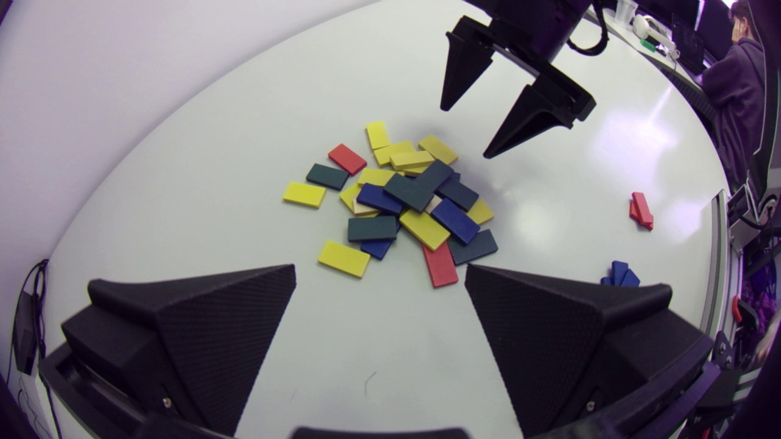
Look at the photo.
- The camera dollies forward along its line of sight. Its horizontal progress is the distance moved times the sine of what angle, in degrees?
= 28
